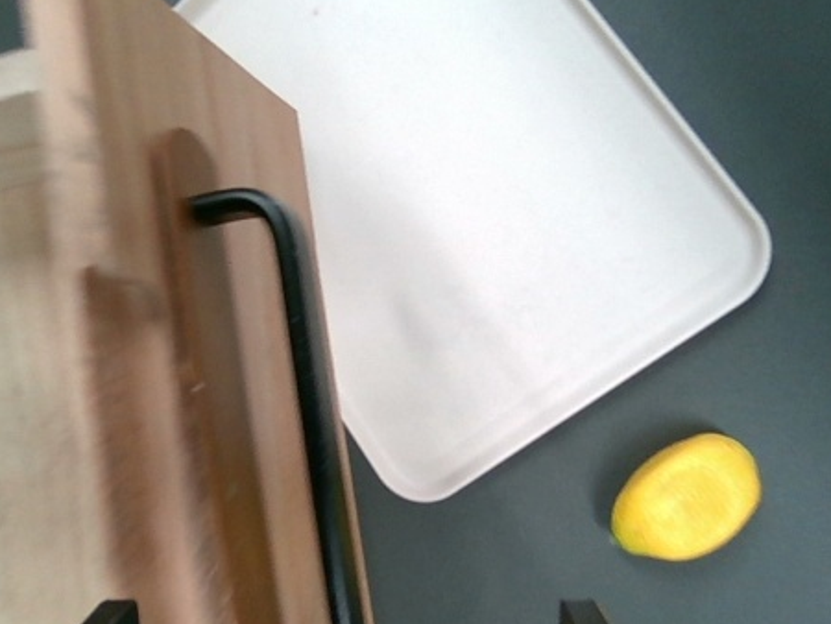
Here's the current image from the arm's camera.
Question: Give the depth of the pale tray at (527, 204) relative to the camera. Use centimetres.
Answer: 43.6

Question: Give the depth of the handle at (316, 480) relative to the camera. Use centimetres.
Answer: 19.2

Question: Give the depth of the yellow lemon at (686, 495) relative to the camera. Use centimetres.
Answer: 37.8

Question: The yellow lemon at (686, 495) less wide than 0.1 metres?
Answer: Yes

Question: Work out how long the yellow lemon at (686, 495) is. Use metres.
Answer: 0.083

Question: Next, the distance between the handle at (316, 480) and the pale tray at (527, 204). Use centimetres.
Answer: 29.6

